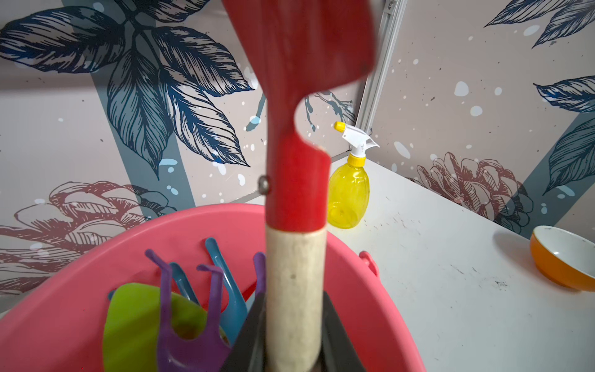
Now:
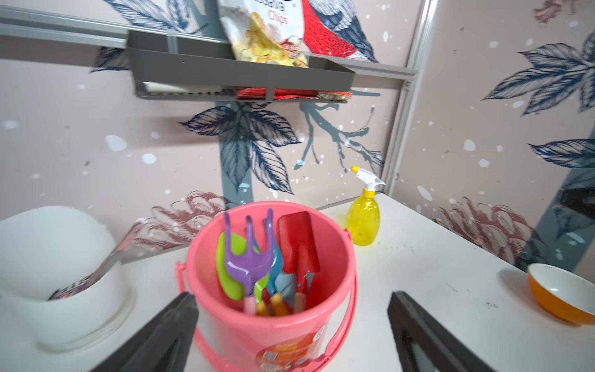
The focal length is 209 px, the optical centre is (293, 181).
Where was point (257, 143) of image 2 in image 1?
[181, 90]
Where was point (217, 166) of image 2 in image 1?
[105, 133]
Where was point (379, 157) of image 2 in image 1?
[351, 109]
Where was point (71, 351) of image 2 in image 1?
out of view
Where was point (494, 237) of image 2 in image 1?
[476, 194]
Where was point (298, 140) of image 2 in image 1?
[250, 86]
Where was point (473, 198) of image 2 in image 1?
[458, 153]
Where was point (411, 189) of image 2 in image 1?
[386, 146]
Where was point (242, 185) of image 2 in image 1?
[164, 162]
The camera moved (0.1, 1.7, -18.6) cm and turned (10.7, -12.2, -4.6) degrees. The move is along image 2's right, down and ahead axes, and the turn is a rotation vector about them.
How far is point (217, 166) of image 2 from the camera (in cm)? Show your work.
Match in image 1: (105, 133)
Lens distortion: small
With the camera's turn undone = (105, 133) rotated by (-10.7, 12.2, 4.6) degrees = (179, 166)
Shift in x = 179 - 217 = -38 px
Pixels from centre = 179 - 293 = -114 px
Depth = (focal length * move right - pixels from centre * move ahead) / shift = (209 * 0.1 - (-114) * (-18.6)) / (-38) = (20.9 - 2120.4) / (-38) = -2099.5 / (-38) = 55.2 cm
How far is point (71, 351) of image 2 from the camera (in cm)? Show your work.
Match in image 1: out of view, so can't triangulate
Depth by eye: about 30.4 cm
